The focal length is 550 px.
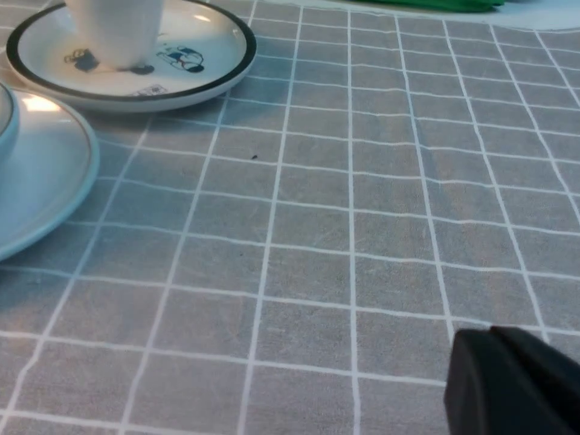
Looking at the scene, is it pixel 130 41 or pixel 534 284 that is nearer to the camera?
pixel 534 284

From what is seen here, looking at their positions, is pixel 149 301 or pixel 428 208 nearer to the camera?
pixel 149 301

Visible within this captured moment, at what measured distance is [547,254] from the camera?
1.096 feet

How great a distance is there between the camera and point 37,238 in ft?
0.925

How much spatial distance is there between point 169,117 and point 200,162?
58 mm

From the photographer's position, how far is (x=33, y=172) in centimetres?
33.2

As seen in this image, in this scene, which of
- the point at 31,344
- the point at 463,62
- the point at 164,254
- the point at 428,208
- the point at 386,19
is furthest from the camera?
the point at 386,19

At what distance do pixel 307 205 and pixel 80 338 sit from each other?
0.509ft

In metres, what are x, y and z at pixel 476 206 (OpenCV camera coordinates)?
(0.123, -0.007, 0.361)

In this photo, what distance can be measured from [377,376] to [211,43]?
334mm

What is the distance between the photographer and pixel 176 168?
1.190 ft

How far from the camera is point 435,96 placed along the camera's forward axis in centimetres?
46.3

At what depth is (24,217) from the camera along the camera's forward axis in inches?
11.93

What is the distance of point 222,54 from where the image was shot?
0.466 metres

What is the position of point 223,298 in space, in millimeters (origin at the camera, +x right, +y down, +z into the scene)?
(-35, 43, 286)

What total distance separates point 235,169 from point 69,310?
144 mm

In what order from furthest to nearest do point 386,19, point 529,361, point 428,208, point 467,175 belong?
point 386,19 > point 467,175 > point 428,208 > point 529,361

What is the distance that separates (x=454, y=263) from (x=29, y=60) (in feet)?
1.117

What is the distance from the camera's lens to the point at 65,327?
0.265m

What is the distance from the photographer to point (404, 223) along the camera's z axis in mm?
343

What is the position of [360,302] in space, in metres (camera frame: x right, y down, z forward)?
(0.038, 0.046, 0.293)

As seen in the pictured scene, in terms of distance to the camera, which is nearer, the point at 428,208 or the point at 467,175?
the point at 428,208

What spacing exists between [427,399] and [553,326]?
0.090 m
